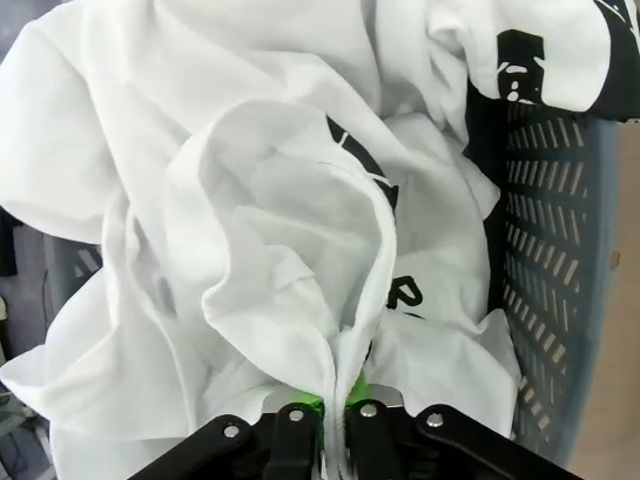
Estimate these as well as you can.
> how far away is the point at column 33, row 344 from the camera in this shot
(Unit: meters)
around 1.484 m
> Give me the range from the camera to the point at column 600, row 215. (Unit: meters)
around 0.117 m
> Depth-wise, how much farther is the point at column 637, row 421 than the point at column 78, row 420, in meters?
around 0.123 m
